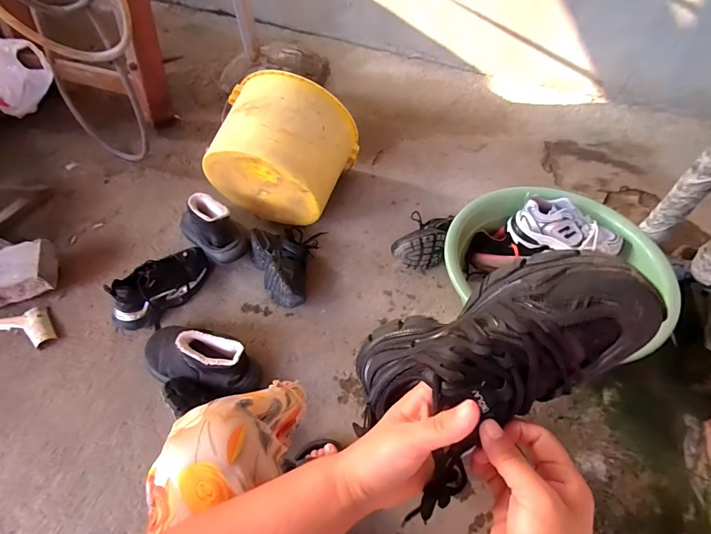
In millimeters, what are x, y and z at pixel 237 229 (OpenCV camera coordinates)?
(-292, -92, 957)

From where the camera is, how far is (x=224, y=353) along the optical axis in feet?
2.524

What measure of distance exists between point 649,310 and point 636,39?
4.511 feet

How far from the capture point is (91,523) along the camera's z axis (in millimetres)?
717

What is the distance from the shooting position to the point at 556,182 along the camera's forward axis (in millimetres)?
1211

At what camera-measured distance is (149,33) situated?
1.194 metres

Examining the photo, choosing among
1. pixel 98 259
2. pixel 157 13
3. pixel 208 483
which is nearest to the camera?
pixel 208 483

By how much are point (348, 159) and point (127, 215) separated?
2.199 ft

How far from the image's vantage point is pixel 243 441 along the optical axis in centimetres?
33.4

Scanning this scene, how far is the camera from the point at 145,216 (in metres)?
1.134

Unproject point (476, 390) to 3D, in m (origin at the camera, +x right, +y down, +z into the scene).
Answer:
(0.082, 0.084, 0.264)

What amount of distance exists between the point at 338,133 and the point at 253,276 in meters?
0.444

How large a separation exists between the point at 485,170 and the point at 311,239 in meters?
0.606

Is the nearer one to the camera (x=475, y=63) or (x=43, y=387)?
(x=43, y=387)

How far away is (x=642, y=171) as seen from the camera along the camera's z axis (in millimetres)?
1210

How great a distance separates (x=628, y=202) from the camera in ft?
3.828

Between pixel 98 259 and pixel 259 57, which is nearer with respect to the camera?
pixel 98 259

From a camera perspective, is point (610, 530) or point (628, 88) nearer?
point (610, 530)

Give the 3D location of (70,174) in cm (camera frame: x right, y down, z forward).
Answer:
(-88.8, -28.8, 121.1)

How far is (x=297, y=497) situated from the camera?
26.4 cm

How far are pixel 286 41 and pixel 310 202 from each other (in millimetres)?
1036

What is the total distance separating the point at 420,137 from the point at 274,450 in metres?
1.190

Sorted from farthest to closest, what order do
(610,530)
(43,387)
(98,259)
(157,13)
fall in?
(157,13) > (98,259) > (43,387) > (610,530)
